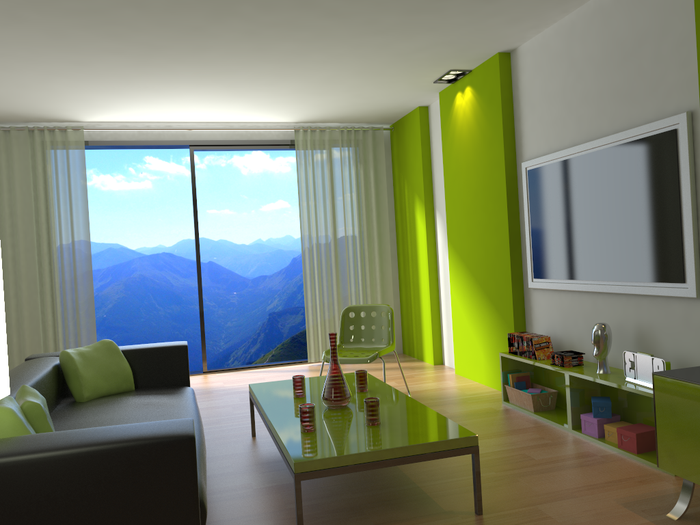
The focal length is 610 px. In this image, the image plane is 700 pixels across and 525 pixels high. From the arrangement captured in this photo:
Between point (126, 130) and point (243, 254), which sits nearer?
point (126, 130)

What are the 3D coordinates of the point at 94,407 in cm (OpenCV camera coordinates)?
(-144, 82, 343)

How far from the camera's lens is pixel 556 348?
14.0ft

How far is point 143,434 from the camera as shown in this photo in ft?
6.23

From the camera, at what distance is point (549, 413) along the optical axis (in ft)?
13.4

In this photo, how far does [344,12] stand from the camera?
3689mm

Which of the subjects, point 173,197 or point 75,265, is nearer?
point 75,265

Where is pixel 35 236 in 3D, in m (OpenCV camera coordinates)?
(-3.06, -0.26, 5.90)

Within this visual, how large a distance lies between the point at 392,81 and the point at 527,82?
124cm

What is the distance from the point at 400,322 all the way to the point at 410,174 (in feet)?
5.67

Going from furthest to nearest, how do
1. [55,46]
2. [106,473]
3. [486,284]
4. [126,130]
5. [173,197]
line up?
[173,197], [126,130], [486,284], [55,46], [106,473]

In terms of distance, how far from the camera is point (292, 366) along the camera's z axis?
261 inches

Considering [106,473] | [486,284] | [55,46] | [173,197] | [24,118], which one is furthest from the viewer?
[173,197]

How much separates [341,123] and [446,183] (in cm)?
168

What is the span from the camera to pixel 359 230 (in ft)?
22.1

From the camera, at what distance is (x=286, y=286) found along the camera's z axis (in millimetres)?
12757

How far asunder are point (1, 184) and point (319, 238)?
3.16m

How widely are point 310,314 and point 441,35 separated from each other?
11.2 feet

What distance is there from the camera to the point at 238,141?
653cm

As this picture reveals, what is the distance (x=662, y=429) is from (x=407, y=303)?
432 centimetres

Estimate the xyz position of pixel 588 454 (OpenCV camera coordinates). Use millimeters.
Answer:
(1293, 1044, 3290)

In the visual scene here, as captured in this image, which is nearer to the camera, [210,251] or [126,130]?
[126,130]

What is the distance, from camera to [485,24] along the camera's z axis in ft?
13.2
